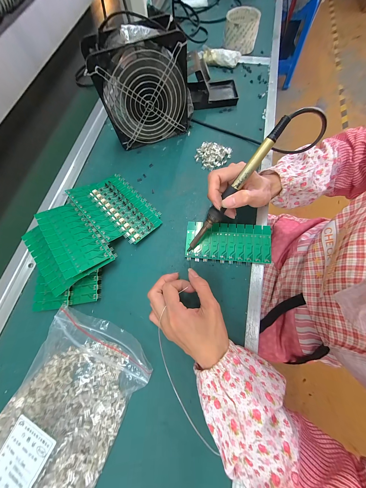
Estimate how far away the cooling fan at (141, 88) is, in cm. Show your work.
Opposite edges: (127, 11), (127, 149)
Physical span parallel to the image plane: about 25.3 cm
Span in pixels = 149 - 11 = 138 px
Focal length: about 160 px
Depth = focal length * physical span / span in pixels = 160 * 25.3 / 138 = 29.3 cm
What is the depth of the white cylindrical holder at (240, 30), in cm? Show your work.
Opposite edges: (242, 5), (243, 55)
Physical span parallel to the image plane: about 13.0 cm
Span in pixels = sqrt((243 - 242)^2 + (55 - 5)^2) = 50 px
Depth = focal length * physical span / span in pixels = 160 * 13.0 / 50 = 41.6 cm
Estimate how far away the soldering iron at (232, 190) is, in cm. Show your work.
Opposite edges: (286, 115), (188, 250)
Physical span parallel to the image plane: about 23.0 cm
Span in pixels = sqrt((286 - 188)^2 + (250 - 115)^2) = 167 px
Depth = focal length * physical span / span in pixels = 160 * 23.0 / 167 = 22.0 cm
